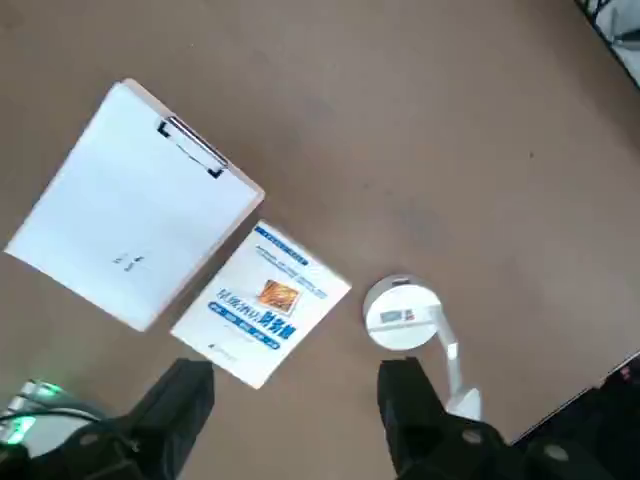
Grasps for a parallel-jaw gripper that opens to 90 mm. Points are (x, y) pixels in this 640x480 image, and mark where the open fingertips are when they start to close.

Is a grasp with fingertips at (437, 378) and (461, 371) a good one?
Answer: Yes

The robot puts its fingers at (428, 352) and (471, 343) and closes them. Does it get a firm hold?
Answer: Yes

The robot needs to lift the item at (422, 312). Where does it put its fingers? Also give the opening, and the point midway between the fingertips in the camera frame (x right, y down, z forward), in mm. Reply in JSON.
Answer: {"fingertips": [[439, 359], [463, 360]], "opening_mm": 33, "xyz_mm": [166, 150, 497]}

